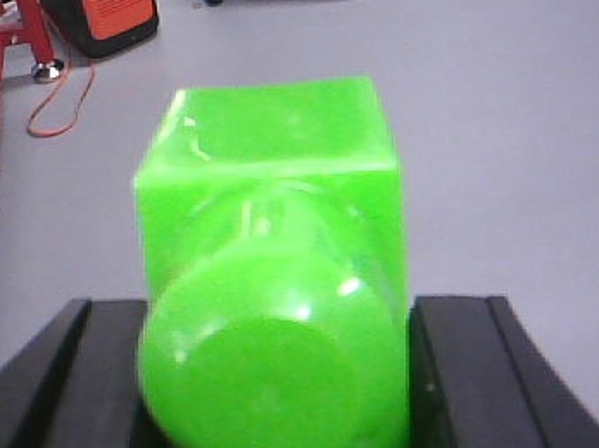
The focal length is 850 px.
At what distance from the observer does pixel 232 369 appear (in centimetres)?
8.9

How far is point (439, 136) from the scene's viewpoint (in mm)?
1762

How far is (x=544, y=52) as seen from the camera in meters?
1.920

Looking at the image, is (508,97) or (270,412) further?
(508,97)

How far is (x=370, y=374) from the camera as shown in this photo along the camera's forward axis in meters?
0.094

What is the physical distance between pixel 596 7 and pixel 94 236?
127.8 cm

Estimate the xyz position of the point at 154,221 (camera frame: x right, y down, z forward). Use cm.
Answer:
(-1.8, 0.0, 10.4)

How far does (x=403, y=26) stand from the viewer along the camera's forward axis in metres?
2.029

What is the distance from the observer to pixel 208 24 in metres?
2.100

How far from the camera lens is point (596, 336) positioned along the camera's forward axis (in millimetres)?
1426

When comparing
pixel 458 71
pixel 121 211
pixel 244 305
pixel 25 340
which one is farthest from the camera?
pixel 458 71

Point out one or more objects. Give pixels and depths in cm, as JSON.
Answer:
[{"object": "green block", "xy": [268, 202], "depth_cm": 9.9}]

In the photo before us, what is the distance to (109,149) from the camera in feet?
5.948

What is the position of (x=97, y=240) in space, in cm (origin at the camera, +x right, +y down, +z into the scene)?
(-38.5, 3.1, 163.9)

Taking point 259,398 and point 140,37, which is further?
point 140,37

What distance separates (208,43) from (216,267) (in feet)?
6.616

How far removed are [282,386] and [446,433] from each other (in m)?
0.017
